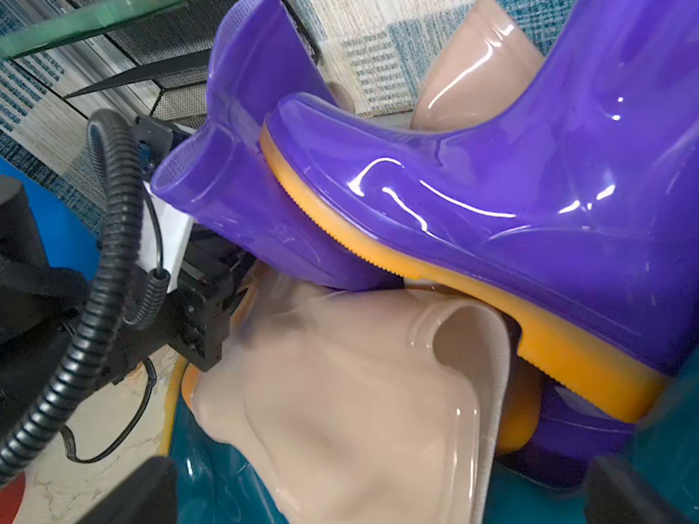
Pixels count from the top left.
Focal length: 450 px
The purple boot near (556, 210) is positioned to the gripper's right.
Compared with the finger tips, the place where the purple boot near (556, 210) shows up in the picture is higher.
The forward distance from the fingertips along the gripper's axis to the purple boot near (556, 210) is 11.3 centimeters.
